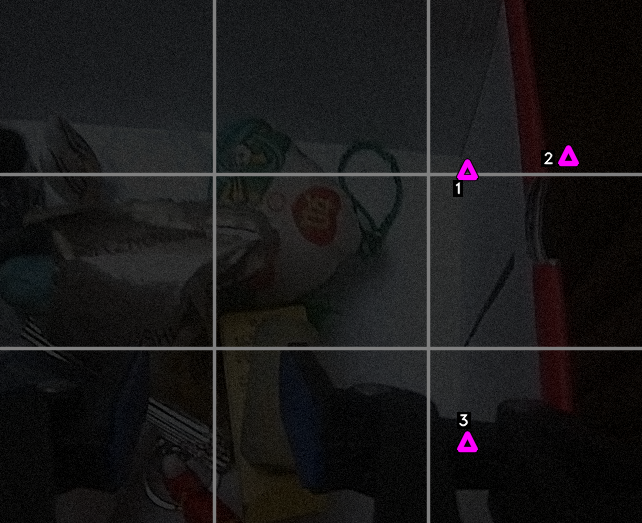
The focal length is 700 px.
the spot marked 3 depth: 0.09 m
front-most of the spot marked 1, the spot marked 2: The spot marked 1
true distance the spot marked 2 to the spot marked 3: 1.33 m
